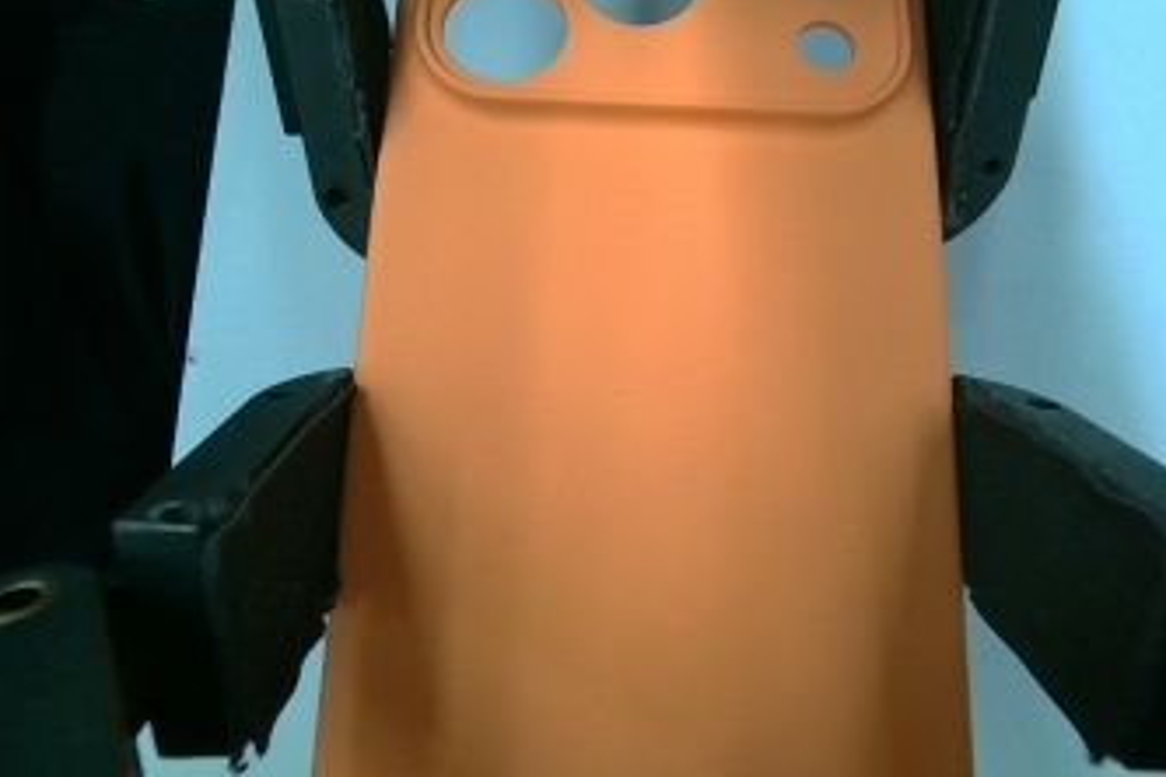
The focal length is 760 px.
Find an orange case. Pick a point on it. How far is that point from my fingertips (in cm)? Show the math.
Where the fingertips would meet: at (630, 401), depth ≈ 11.2 cm
Orange case: at (649, 596), depth ≈ 7.9 cm
Ahead = object depth - fingertip depth = 7.9 - 11.2 = -3.3 cm
Right of the fingertips ≈ -0.1 cm
Down from the fingertips ≈ 1.8 cm
Straight-line distance = √(ahead² + right² + down²) = √((-3.3)² + (-0.1)² + 1.8²) = 3.8 cm
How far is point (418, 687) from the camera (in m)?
0.08
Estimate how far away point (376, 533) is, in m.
0.08
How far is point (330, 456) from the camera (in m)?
0.08
